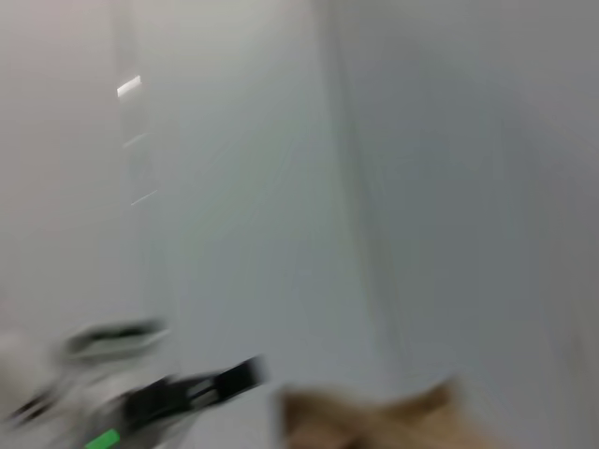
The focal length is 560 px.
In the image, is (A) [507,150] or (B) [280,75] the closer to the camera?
(A) [507,150]

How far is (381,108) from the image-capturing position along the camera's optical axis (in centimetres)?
91.1

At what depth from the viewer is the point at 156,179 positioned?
3.179ft

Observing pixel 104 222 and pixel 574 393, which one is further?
pixel 104 222

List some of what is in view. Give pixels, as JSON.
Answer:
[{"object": "bag", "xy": [374, 421]}]

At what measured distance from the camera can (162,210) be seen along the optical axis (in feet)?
3.152

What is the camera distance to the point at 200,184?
3.195 ft

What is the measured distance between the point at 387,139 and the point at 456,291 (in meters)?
0.261

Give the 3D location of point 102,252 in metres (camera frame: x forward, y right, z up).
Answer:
(0.936, -0.333, -0.044)

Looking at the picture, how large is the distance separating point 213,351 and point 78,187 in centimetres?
34.9

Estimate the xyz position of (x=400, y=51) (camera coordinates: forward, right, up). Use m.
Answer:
(0.895, 0.149, 0.273)

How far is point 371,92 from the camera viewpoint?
0.924 m

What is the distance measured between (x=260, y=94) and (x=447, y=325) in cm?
50.2

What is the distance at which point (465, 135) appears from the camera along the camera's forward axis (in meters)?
0.811

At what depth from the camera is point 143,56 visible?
0.970 meters

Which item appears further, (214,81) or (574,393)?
(214,81)

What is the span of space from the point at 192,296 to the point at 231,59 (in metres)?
0.419

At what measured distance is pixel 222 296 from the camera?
0.946 m
